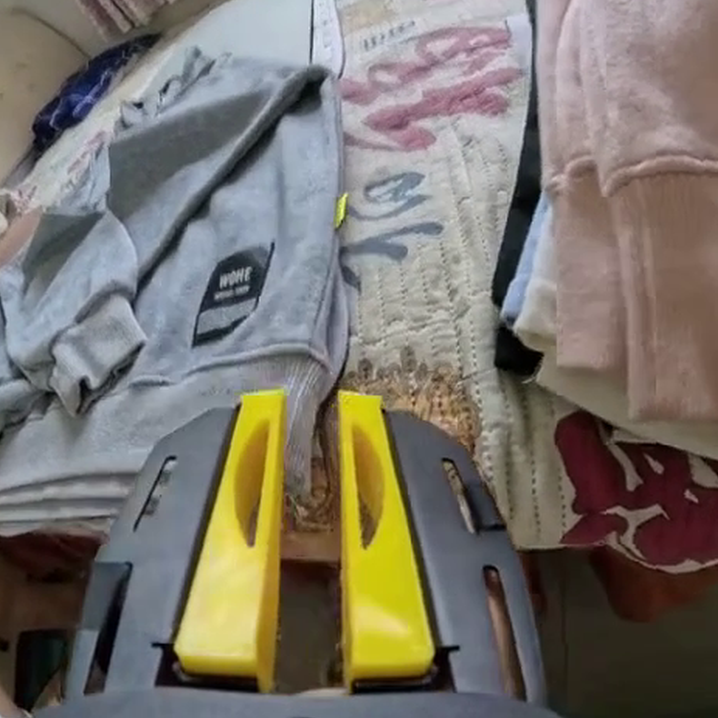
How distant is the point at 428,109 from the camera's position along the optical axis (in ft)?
1.41

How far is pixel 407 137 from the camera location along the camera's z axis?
42.1cm

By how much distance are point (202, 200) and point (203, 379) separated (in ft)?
0.85

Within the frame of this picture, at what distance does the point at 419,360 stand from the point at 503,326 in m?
0.06

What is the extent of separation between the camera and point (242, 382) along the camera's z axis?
0.28 meters

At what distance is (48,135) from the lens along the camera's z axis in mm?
1502

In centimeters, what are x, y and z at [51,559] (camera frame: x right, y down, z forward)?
(-72.6, 46.3, 79.3)

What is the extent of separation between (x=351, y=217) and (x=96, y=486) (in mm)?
318

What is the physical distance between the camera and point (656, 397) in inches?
5.63

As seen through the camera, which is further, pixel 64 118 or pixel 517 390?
pixel 64 118

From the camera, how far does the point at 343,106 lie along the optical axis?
48.8 centimetres

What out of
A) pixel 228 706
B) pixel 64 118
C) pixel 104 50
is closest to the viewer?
pixel 228 706

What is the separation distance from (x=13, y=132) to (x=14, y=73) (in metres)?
0.41

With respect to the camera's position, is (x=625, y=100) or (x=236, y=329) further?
(x=236, y=329)

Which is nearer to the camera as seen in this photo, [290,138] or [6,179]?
[290,138]

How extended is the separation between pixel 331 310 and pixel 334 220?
0.08m

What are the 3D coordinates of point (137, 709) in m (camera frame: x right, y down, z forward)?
(-0.028, 0.045, 0.039)

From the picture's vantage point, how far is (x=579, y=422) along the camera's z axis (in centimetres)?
23.3

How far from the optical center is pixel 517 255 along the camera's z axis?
0.26 m

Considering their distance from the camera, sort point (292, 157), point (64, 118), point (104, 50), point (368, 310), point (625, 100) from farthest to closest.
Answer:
point (104, 50), point (64, 118), point (292, 157), point (368, 310), point (625, 100)

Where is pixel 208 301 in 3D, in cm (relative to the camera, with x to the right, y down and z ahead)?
(-12.4, -5.0, 34.7)

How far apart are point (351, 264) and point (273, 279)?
63 millimetres

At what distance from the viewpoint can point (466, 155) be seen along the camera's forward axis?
0.36 meters
